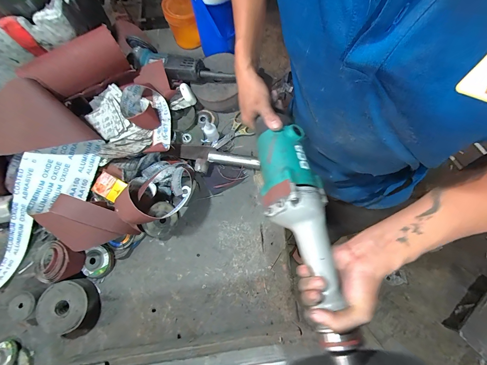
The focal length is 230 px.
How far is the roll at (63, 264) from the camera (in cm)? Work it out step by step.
Edge pixels: (34, 260), (85, 260)
True span ≈ 11.6 cm
Span in pixels = 85 − 34 = 51 px
Depth = focal length × true span ÷ span in pixels = 230 × 11.6 ÷ 51 = 52.3 cm
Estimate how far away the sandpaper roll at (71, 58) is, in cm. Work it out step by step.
Edge pixels: (19, 77), (132, 24)
True span ≈ 31.0 cm
Span in pixels = √((132 − 19)² + (77 − 24)²) = 125 px
Depth = focal length × true span ÷ span in pixels = 230 × 31.0 ÷ 125 = 57.0 cm
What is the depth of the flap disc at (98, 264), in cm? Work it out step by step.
Edge pixels: (98, 246), (98, 279)
True span ≈ 7.8 cm
Span in pixels = 279 − 246 = 33 px
Depth = focal length × true span ÷ span in pixels = 230 × 7.8 ÷ 33 = 54.4 cm
